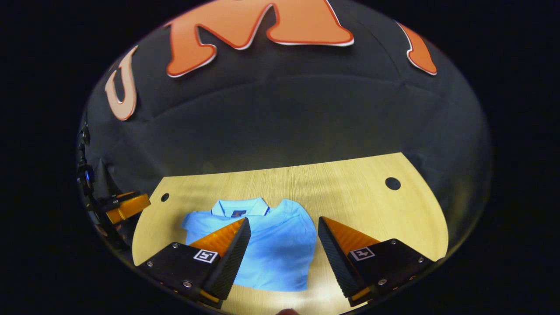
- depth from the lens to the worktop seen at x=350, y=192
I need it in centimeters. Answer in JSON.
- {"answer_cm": 31.9}
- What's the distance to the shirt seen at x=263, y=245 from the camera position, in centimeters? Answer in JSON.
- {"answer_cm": 24.2}
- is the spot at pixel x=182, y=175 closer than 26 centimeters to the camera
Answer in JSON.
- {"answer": false}
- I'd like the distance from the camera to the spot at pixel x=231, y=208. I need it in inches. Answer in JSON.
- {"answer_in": 13.3}
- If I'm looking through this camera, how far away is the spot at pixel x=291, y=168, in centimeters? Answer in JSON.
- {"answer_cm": 43.4}
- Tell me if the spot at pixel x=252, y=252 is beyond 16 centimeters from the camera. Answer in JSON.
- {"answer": true}
